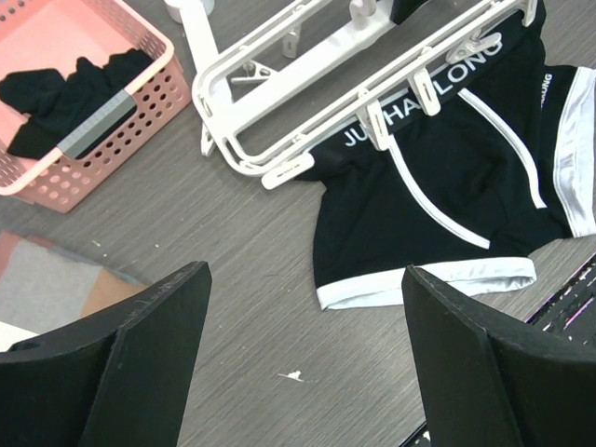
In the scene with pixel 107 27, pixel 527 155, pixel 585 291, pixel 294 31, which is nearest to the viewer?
pixel 585 291

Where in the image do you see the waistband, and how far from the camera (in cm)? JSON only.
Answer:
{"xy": [438, 88], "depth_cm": 40.7}

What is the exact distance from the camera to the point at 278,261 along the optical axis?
1.279 ft

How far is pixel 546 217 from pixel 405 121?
0.16 m

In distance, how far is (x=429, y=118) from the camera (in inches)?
16.12

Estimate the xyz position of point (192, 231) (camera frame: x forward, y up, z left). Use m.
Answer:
(0.411, -0.008, 0.107)

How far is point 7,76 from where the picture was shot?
481mm

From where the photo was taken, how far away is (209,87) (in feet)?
1.38

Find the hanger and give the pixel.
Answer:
(289, 88)

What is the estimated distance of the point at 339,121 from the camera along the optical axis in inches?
15.17

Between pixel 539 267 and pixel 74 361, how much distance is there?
1.273ft

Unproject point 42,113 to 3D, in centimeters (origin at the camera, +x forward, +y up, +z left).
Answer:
(43.6, 11.8, 27.4)

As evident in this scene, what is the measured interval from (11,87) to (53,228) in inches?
7.33

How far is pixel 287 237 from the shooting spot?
15.61 inches

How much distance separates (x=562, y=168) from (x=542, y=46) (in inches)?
5.50

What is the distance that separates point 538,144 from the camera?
0.39 metres

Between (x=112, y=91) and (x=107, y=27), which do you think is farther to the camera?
(x=107, y=27)

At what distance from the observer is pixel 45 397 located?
0.06 meters

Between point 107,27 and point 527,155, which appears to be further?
point 107,27
